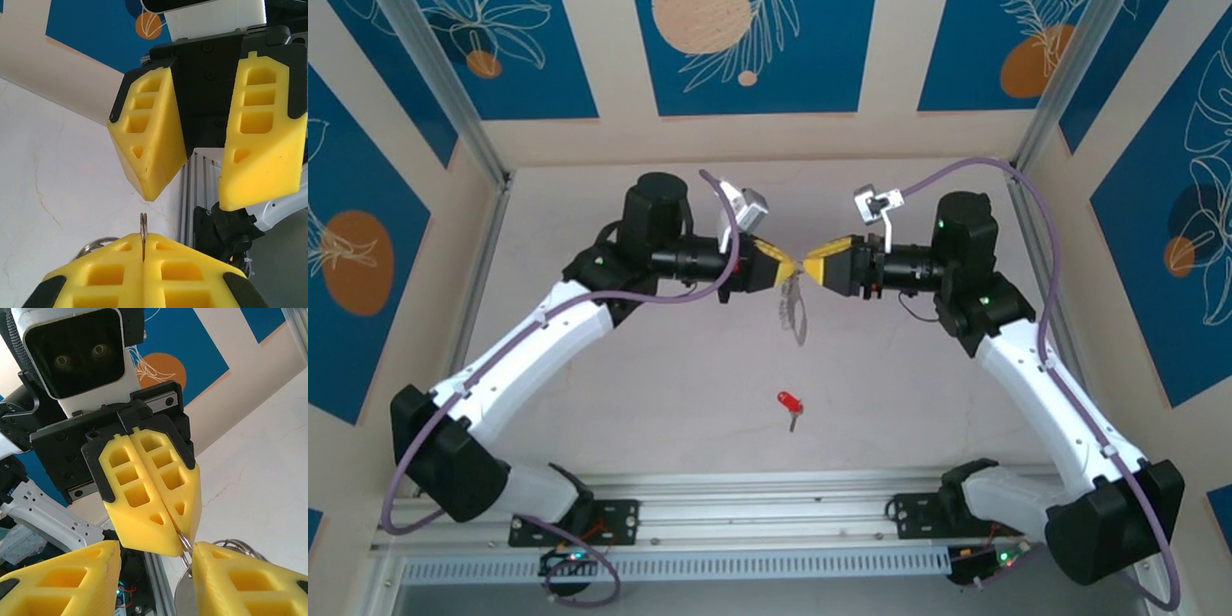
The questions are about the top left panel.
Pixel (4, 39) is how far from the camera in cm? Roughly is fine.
63 centimeters.
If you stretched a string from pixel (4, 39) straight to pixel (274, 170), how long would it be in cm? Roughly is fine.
76 centimeters.
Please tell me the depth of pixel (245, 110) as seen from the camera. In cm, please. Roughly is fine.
10 centimeters.
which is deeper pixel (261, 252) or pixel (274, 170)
Pixel (261, 252).
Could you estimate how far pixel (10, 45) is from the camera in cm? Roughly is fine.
64 centimeters.
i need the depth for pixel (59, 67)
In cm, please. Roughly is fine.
66 centimeters.
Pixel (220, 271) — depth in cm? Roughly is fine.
7 centimeters.
